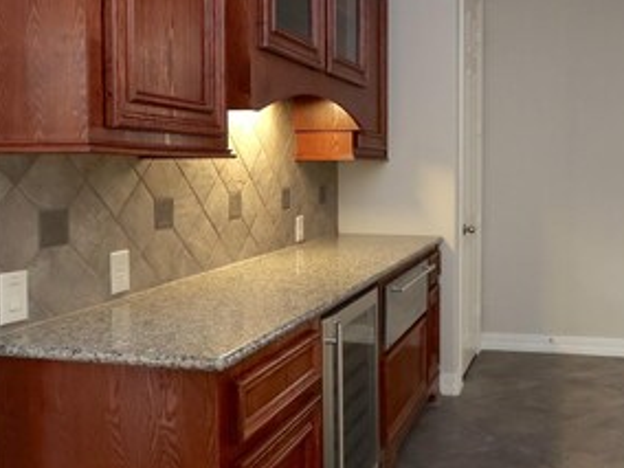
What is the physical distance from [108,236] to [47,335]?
15.8 inches

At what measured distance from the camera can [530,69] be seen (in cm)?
425

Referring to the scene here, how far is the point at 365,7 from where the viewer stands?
9.60 ft

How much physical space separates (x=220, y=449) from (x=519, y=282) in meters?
3.32

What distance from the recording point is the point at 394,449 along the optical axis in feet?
9.16

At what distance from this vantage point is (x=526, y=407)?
346 centimetres

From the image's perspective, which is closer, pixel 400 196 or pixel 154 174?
pixel 154 174

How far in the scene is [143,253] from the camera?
2217 millimetres

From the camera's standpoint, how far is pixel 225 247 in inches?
105

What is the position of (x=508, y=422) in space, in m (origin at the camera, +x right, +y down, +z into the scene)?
(1.00, 0.95, 3.28)

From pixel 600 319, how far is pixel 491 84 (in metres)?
1.79

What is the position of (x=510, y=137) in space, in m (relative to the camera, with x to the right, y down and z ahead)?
(1.38, -0.67, 4.36)

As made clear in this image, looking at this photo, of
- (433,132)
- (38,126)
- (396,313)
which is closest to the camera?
(38,126)

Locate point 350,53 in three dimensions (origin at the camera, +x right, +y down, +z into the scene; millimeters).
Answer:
(170, -761, 2739)

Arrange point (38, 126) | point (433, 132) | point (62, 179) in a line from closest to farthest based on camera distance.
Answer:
point (38, 126)
point (62, 179)
point (433, 132)

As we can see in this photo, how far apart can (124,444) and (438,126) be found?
7.99 feet

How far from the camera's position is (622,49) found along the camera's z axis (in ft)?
13.1

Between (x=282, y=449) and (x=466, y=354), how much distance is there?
2.56 metres

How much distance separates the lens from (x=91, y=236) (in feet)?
6.55

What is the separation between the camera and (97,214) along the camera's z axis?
2017mm

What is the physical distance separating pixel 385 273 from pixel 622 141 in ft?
8.12

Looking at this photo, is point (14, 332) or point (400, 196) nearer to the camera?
point (14, 332)

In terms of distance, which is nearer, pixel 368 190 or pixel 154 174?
pixel 154 174
